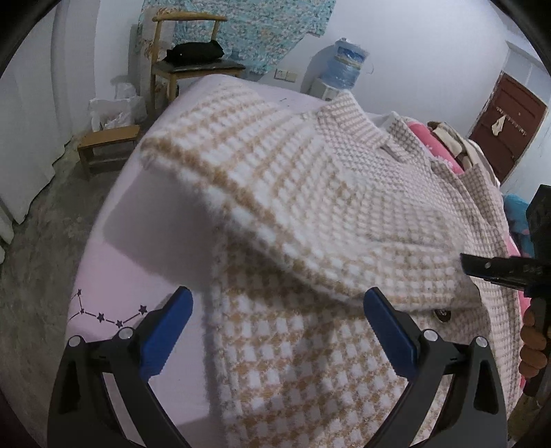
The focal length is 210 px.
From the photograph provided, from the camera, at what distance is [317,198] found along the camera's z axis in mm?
161

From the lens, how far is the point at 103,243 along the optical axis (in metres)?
0.115

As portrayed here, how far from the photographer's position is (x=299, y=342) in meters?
0.111

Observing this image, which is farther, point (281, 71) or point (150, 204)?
point (281, 71)

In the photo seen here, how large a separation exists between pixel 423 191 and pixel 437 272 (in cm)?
20.9

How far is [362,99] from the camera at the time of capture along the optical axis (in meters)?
1.397

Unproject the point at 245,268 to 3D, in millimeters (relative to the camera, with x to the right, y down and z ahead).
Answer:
(-18, 23, 129)

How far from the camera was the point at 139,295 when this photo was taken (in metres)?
0.106

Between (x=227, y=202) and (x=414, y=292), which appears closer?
(x=227, y=202)

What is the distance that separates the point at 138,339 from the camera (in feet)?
0.201

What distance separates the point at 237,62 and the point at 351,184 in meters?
1.538

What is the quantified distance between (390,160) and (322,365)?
1.031 feet

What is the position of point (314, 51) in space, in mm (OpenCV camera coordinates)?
(305, -1393, 1172)

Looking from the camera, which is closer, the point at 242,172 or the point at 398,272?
the point at 242,172

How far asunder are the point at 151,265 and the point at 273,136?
0.396 ft

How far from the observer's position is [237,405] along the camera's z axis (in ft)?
0.266

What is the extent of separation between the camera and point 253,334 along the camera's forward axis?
10.6 cm
